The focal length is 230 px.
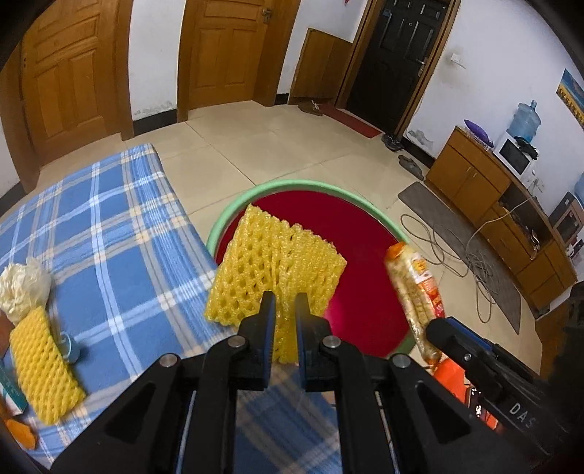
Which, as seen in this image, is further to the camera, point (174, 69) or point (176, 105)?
point (176, 105)

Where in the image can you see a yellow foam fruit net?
[274, 274]

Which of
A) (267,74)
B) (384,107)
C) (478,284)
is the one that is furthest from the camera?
(384,107)

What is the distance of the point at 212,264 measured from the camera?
172 mm

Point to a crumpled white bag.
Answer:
[24,288]

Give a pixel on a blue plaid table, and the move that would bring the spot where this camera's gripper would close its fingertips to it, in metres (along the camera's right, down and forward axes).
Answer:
[110, 237], offset (-0.167, -0.038, 0.029)

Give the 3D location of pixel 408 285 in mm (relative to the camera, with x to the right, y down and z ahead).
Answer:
(84, 31, 139)

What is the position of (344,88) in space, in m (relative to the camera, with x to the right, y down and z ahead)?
(0.643, -1.805, 2.144)

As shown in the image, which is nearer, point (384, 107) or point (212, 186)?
point (212, 186)

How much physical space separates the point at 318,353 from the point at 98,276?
18.2 cm

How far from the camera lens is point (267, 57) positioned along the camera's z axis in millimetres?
1530

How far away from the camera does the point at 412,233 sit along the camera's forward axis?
113.2cm

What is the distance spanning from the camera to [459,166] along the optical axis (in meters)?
1.248

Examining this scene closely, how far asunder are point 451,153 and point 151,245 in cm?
184.4

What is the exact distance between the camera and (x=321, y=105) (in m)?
2.229

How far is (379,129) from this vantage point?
2.193m

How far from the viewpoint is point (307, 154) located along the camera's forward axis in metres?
1.397

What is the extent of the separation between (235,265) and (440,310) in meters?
0.140

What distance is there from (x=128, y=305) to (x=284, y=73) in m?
2.241

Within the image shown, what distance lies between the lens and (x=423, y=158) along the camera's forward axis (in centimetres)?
188.4
